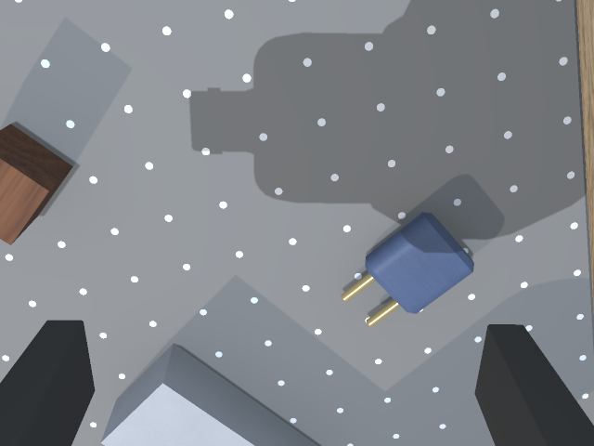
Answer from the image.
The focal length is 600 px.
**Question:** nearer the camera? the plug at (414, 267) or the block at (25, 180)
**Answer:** The block.

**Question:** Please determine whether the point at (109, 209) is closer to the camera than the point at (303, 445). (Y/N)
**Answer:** Y.

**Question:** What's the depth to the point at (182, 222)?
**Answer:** 27.2 cm.

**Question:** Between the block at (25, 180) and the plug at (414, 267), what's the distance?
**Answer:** 16.5 cm.

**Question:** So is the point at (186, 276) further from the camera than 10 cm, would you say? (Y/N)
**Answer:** Y.

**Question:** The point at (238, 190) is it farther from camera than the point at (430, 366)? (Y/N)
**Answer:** N.

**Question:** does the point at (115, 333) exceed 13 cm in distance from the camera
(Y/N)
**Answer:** Y.

